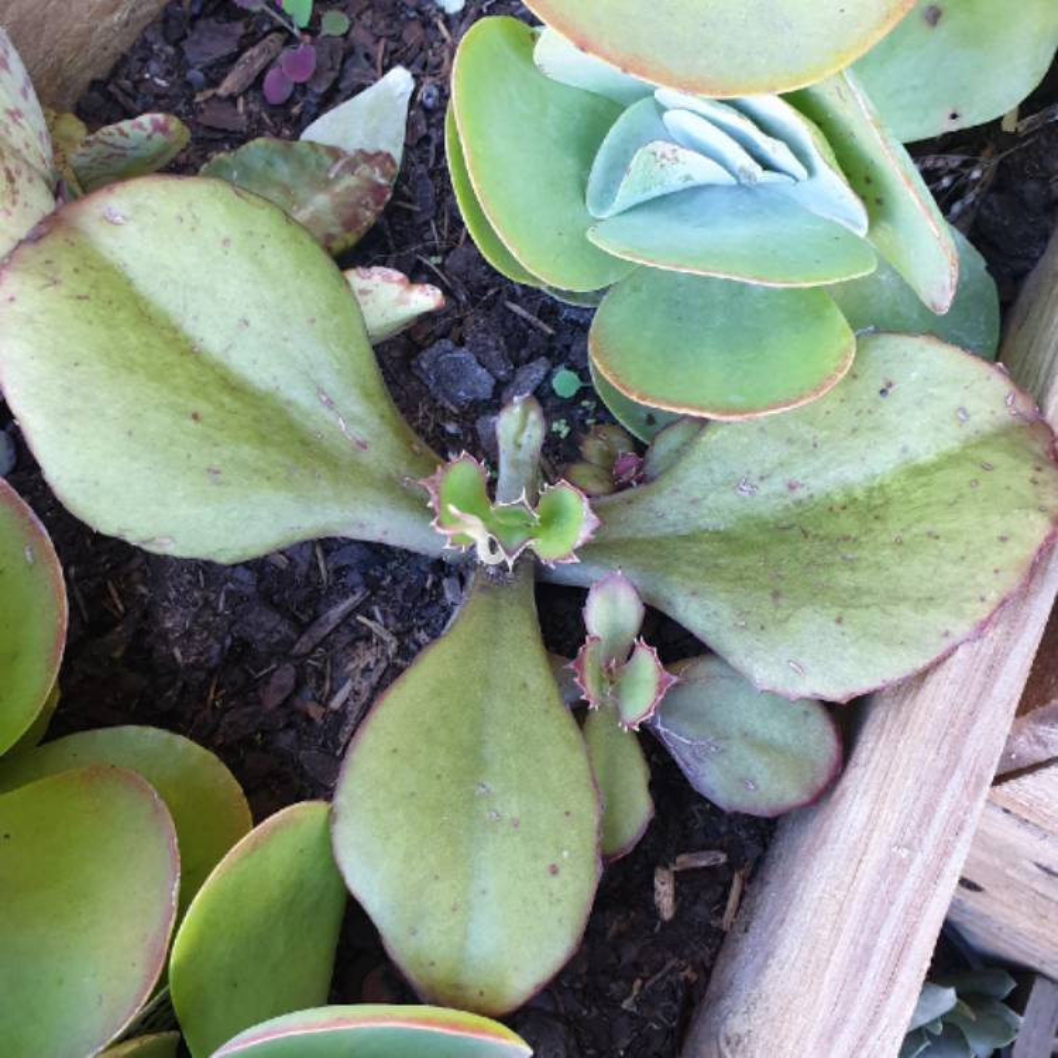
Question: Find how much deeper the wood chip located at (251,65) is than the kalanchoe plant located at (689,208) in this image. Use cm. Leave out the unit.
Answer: 12.4

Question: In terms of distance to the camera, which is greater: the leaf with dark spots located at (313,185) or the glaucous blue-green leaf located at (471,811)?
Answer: leaf with dark spots

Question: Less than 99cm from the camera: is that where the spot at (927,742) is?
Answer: Yes

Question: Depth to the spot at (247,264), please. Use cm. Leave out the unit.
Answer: 50.3

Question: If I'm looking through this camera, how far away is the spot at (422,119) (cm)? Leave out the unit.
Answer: 60.3

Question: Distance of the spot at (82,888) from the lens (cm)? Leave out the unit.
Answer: 48.9

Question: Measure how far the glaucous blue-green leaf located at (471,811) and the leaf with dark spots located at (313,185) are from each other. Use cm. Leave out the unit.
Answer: 19.9

